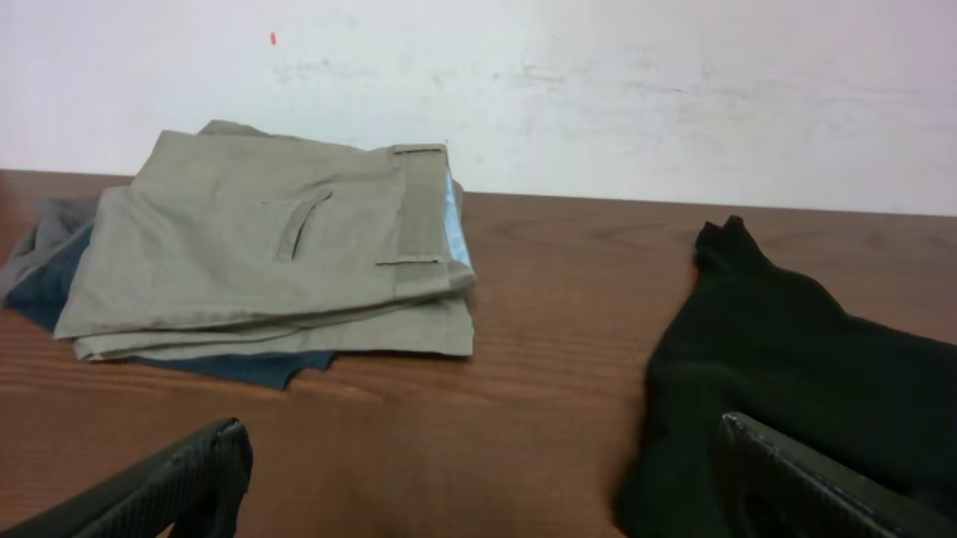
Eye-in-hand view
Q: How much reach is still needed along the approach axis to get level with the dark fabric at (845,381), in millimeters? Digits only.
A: 215
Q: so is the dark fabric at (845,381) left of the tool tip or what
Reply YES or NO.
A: NO
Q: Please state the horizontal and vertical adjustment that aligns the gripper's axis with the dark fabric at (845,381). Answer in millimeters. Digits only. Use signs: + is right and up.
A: 271, -160
